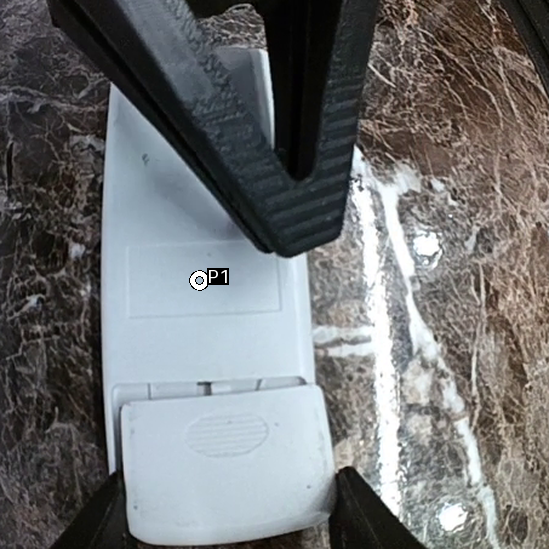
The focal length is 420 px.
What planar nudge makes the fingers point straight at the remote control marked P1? 0.9 centimeters to the left and 4.3 centimeters up
